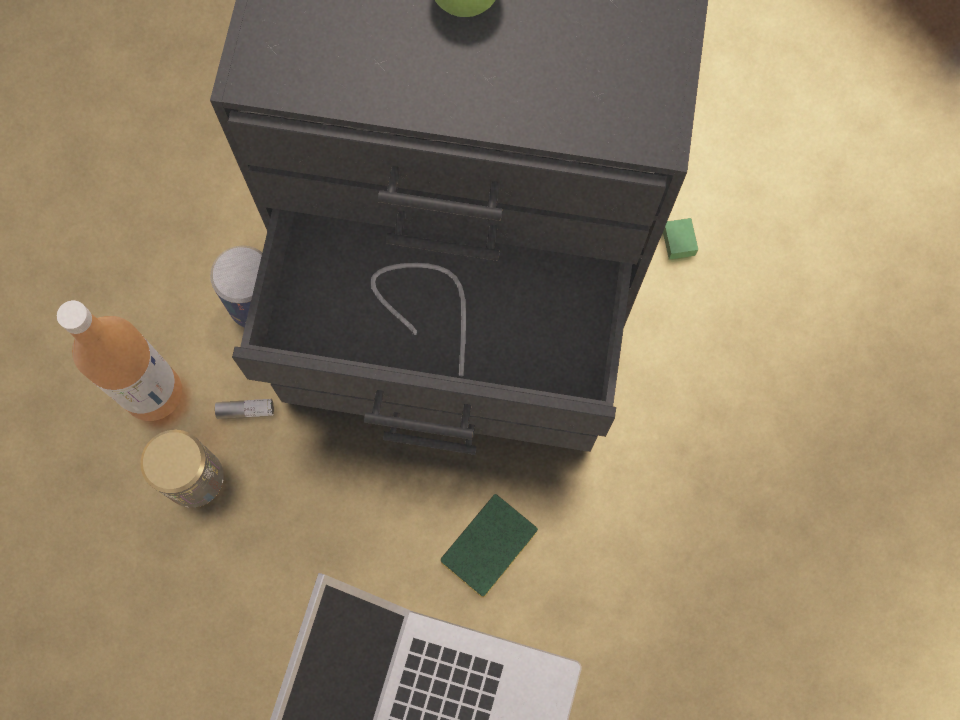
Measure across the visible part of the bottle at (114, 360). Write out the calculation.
Physical size ~ 7.2 cm
Edge pixels: (93, 381), (141, 334)
Size in pixels = sqrt((141 - 93)**2 + (381 - 334)**2) = 67 px
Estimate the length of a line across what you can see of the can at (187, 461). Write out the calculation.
Physical size ~ 7.1 cm
Edge pixels: (164, 495), (200, 442)
Size in pixels = sqrt((200 - 164)**2 + (495 - 442)**2) = 64 px
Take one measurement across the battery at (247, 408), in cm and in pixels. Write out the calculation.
Physical size ~ 7.2 cm
Edge pixels: (215, 410), (273, 407)
Size in pixels = sqrt((273 - 215)**2 + (410 - 407)**2) = 58 px
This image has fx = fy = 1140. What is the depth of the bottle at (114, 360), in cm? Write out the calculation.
Distance = focal length * physical size / size in pixels = 1140 * 7.2 / 67 = 122.5 cm
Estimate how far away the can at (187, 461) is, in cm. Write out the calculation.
Distance = focal length * physical size / size in pixels = 1140 * 7.1 / 64 = 126.5 cm
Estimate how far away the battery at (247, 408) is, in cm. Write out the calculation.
Distance = focal length * physical size / size in pixels = 1140 * 7.2 / 58 = 141.5 cm
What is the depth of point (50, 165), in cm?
152.7
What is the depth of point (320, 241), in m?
1.273
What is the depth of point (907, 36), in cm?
159.2
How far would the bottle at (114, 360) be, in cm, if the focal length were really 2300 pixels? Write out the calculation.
Distance = focal length * physical size / size in pixels = 2300 * 7.2 / 67 = 247.2 cm
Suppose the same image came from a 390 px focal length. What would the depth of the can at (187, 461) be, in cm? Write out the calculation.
Distance = focal length * physical size / size in pixels = 390 * 7.1 / 64 = 43.3 cm
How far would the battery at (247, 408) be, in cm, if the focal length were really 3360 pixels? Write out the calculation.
Distance = focal length * physical size / size in pixels = 3360 * 7.2 / 58 = 417.1 cm
